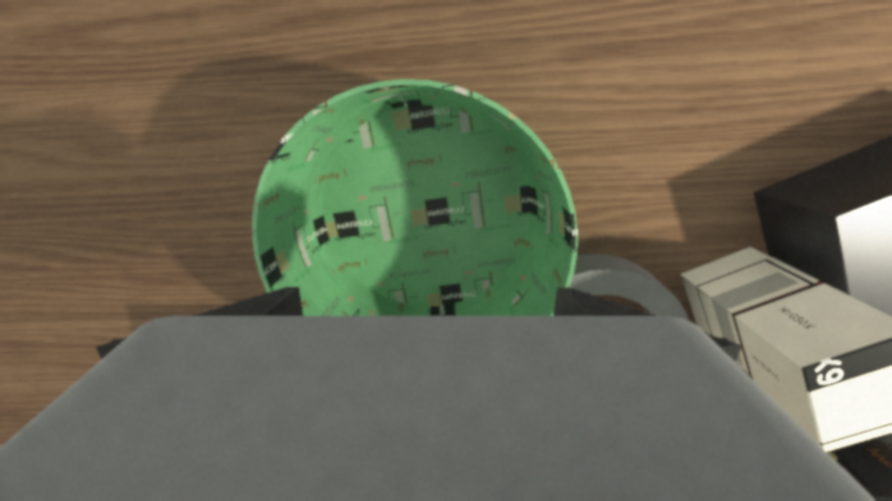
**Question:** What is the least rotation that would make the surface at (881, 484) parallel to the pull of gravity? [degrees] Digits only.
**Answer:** 0

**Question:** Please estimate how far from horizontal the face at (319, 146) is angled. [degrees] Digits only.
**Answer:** 82

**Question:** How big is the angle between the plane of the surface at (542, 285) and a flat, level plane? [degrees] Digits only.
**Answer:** 87

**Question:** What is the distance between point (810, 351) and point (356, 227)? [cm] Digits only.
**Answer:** 21.7

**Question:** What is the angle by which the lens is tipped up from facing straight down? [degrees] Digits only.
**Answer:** 20

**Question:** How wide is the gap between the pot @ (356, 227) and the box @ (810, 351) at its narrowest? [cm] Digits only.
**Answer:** 8.7

